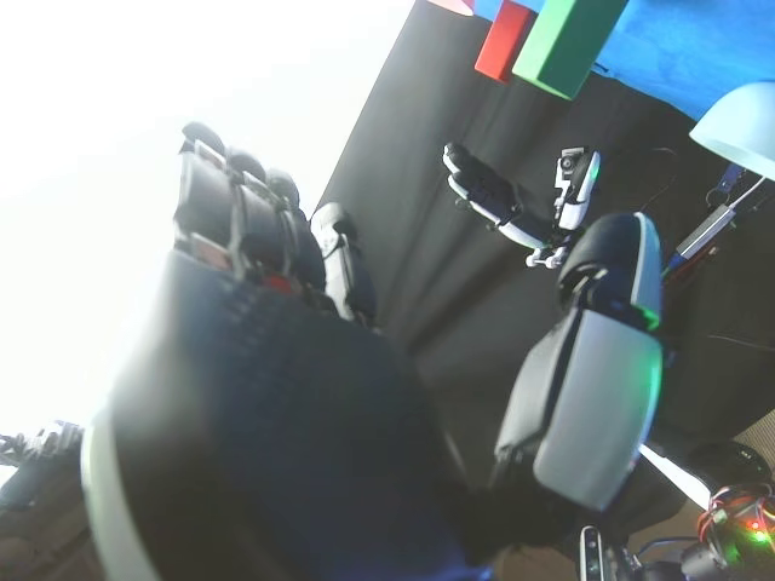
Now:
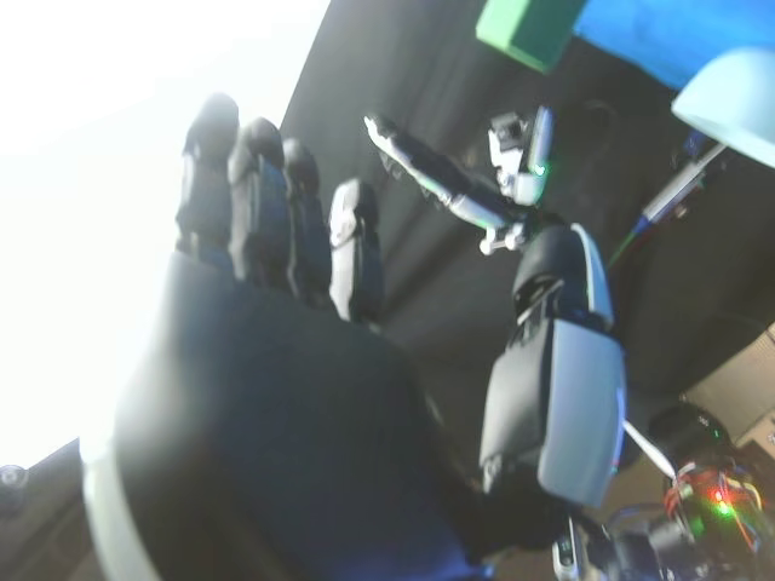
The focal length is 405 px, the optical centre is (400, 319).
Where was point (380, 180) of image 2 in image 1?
[422, 216]
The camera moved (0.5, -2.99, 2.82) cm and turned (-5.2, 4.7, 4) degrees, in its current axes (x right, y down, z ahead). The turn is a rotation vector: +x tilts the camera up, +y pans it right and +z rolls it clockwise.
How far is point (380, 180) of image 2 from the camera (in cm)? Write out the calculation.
Same point in image 1: (422, 216)
Lens distortion: small
Corrected for the turn = (422, 216) rotated by (5.2, -4.7, -4) degrees = (380, 176)
Disparity in y = 176 - 180 = -4 px, too small to triangulate
Estimated depth ≈ 81.7 cm
